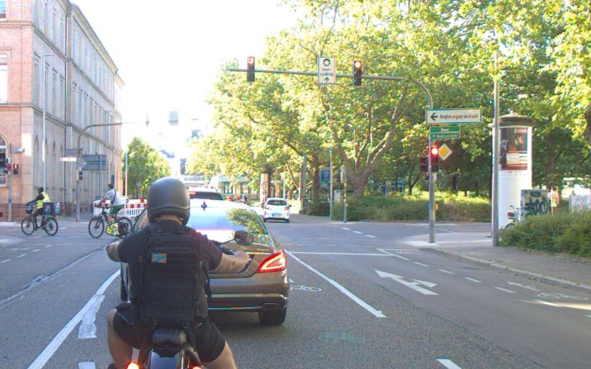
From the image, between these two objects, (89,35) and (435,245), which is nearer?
(435,245)

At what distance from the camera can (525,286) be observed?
16639mm

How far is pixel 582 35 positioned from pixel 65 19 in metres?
45.5

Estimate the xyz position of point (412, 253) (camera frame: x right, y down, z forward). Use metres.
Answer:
(3.26, 1.85, 25.60)

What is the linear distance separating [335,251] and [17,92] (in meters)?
27.8

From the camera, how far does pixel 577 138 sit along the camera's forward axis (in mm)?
25627

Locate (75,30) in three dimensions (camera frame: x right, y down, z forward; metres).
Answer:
(-15.36, -10.30, 61.88)

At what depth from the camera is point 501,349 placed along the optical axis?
9.56 m

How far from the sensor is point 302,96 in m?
60.1

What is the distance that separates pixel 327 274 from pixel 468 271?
370 cm

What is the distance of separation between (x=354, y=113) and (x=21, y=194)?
20.3 meters

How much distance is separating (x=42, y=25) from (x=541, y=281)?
129ft

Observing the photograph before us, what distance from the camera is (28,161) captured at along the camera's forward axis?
47022 mm

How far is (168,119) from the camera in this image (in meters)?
51.4

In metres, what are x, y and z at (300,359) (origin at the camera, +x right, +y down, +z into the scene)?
(0.05, 1.58, 8.50)

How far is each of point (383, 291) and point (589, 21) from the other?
8.48 metres

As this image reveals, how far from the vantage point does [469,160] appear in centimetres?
6444

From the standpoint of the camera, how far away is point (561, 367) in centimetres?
854

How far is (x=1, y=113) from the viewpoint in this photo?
46956mm

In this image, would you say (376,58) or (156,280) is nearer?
(156,280)

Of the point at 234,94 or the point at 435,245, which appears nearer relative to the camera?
the point at 435,245

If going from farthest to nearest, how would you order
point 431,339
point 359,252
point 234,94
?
point 234,94 > point 359,252 > point 431,339

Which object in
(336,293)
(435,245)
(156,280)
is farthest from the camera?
(435,245)
